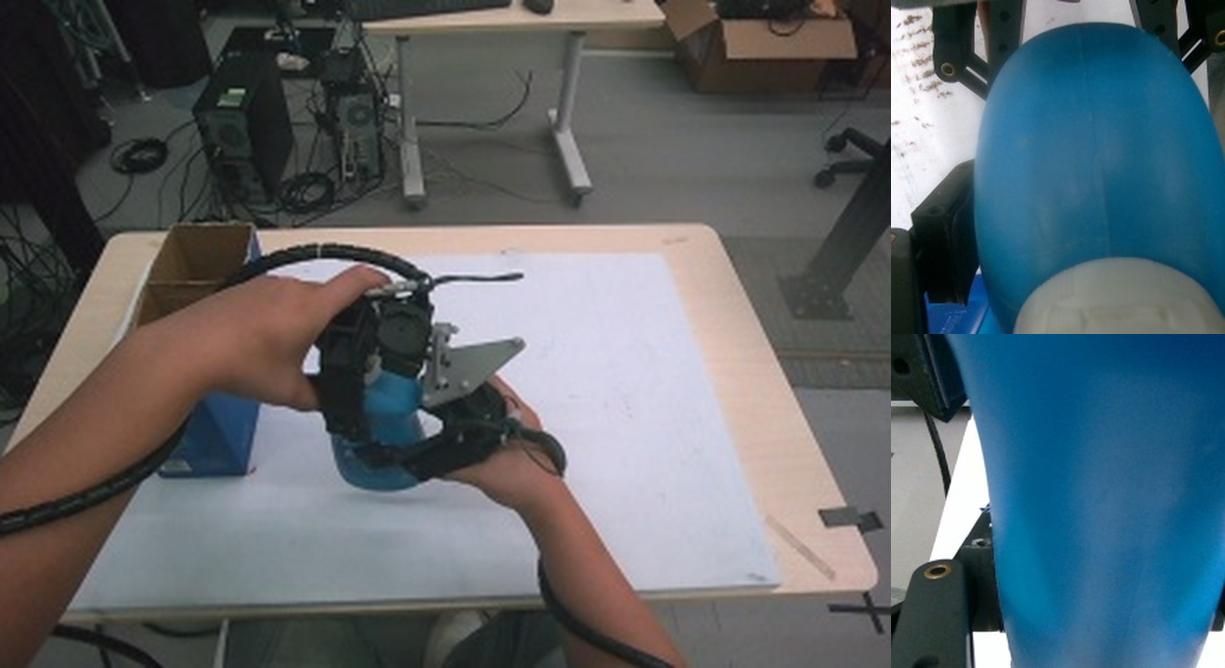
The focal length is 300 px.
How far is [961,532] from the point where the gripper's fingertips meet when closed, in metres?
0.200

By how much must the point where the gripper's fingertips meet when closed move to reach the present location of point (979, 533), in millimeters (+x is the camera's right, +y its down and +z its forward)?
(-32, 4, -21)

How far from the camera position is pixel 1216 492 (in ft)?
0.156

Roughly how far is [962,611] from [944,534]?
0.782 feet

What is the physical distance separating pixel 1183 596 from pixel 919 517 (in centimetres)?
133.2

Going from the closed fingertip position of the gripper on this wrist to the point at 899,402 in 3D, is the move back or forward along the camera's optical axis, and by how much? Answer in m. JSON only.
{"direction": "forward", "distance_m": 1.708}

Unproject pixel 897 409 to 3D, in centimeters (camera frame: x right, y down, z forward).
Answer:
(-107.4, -61.0, 200.8)

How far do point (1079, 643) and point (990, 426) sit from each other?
51 mm

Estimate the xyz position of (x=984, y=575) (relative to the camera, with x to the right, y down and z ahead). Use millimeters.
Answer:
(-19, 20, 81)

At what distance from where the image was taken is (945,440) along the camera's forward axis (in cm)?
170.1

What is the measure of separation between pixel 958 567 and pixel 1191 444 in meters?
0.060

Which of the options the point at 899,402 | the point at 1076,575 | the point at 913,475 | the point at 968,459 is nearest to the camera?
the point at 1076,575

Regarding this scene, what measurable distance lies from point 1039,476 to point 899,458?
1.743m

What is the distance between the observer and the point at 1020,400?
4.2 cm

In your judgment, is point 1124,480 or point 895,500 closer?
point 1124,480

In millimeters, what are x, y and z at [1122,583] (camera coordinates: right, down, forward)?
(12, 16, 57)

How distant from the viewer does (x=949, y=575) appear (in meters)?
0.073

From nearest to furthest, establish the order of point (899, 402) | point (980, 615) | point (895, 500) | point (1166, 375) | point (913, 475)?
point (1166, 375), point (980, 615), point (895, 500), point (913, 475), point (899, 402)

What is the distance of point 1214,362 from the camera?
0.114ft

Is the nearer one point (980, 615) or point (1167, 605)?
point (1167, 605)

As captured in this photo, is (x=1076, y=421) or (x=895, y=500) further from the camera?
(x=895, y=500)

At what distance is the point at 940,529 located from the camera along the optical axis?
0.287 m

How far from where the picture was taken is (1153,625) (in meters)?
0.065

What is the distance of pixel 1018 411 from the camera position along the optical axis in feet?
0.140

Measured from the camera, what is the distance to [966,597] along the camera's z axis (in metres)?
0.066

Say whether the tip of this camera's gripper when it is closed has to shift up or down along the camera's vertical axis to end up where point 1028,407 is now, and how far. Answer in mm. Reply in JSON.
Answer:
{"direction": "up", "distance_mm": 19}
